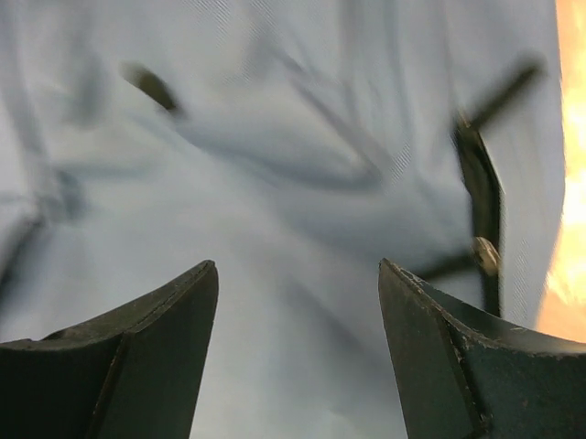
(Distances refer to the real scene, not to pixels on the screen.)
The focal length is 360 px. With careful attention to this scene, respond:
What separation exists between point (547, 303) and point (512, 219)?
0.152 feet

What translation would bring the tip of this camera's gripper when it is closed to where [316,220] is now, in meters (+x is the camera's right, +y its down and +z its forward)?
(0.010, -0.020, 0.045)

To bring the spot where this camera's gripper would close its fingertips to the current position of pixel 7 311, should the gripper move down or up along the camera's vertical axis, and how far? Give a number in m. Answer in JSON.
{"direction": "down", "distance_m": 0.055}

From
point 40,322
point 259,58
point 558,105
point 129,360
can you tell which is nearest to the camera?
point 129,360

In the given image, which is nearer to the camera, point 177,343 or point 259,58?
point 177,343

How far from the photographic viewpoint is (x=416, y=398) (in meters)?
0.101

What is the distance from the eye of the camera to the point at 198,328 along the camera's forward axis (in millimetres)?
120

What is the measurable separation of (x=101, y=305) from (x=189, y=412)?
194 mm

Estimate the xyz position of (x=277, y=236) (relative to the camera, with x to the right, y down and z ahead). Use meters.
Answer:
(-0.013, 0.006, 0.204)

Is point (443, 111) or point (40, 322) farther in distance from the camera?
point (40, 322)

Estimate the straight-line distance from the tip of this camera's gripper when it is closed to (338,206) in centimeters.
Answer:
5.2

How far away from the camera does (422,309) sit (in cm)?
9.5

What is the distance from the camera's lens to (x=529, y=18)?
146 mm

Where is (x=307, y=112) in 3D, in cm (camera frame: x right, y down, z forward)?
(0.3, -5.7, 18.3)

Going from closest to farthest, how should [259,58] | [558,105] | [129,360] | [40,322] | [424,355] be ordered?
[129,360], [424,355], [558,105], [259,58], [40,322]

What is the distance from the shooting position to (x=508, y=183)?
150 millimetres

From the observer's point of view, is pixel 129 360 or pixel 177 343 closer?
pixel 129 360

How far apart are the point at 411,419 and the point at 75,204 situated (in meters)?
0.267

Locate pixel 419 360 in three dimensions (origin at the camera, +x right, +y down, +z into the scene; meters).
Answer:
(0.033, 0.037, 0.098)

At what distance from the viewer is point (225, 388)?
0.244m

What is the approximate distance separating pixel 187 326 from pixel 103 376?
0.046 metres

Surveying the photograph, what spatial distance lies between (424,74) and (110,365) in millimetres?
154

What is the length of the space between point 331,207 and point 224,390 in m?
0.150

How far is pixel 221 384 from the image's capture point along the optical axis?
0.244 metres

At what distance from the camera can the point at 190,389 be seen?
0.369 feet

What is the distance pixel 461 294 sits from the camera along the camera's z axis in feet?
0.545

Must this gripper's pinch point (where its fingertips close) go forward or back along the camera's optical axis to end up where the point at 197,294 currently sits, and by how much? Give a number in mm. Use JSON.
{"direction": "back", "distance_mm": 31}
